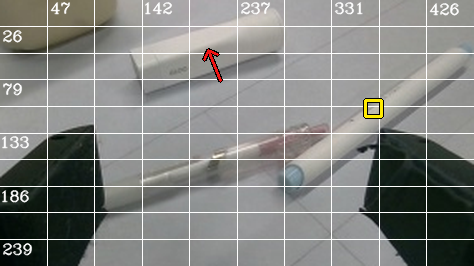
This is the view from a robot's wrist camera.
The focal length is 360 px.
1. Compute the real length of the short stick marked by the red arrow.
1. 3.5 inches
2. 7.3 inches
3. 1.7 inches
1.
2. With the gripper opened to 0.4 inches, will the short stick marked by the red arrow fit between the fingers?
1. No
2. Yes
1.
